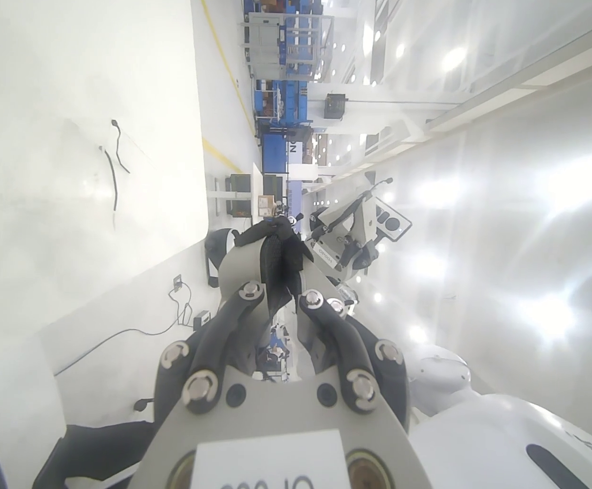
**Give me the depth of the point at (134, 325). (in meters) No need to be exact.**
1.23 m

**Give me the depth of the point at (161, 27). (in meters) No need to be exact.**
0.36 m

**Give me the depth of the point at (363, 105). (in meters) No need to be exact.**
4.89 m

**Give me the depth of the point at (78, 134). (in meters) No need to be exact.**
0.21 m

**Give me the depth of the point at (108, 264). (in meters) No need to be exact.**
0.25 m

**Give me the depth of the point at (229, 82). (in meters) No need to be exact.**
3.27 m

